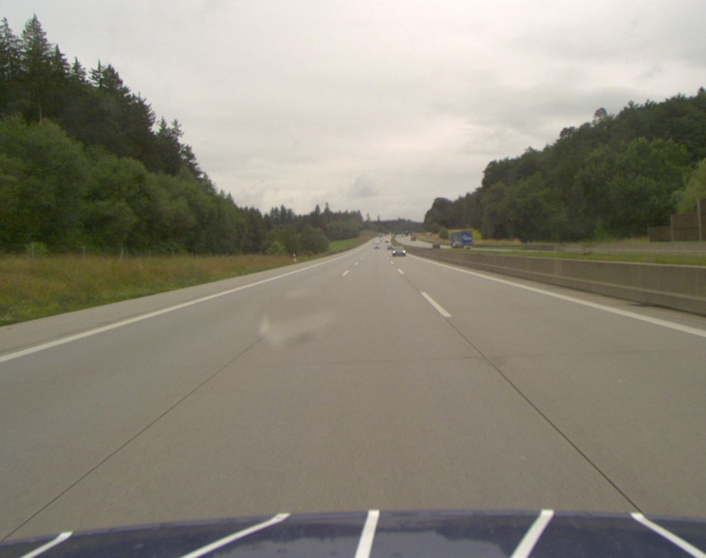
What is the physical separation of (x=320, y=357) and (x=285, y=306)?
7.56 metres

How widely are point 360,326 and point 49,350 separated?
5.84 m

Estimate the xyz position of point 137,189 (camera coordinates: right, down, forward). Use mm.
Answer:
(-23194, -9790, 56494)

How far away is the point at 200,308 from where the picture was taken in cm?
1567

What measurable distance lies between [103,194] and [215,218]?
84.3 ft

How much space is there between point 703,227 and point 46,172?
53.7 meters

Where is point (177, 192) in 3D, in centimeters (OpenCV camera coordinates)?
(-2467, -1251, 7382)

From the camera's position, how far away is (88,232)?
5399cm

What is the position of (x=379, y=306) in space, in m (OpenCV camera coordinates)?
(0.78, 0.75, 14.32)

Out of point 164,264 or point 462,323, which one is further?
point 164,264

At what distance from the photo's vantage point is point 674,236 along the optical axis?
4436 cm

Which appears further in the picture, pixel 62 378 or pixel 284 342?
pixel 284 342

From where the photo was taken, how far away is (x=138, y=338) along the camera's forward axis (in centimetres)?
1056

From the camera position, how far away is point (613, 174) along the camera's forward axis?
2529 inches

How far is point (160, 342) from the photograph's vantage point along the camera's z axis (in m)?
10.0

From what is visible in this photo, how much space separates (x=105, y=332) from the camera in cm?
1162

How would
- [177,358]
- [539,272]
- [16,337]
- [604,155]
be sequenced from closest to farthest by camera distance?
[177,358] → [16,337] → [539,272] → [604,155]

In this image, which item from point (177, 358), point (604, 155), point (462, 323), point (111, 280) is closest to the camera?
point (177, 358)

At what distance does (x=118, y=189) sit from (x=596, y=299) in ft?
178

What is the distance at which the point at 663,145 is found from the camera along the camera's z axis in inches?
2419

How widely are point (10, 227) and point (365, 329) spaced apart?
3679 cm

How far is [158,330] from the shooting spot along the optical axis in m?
11.6

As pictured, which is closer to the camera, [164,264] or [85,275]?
[85,275]
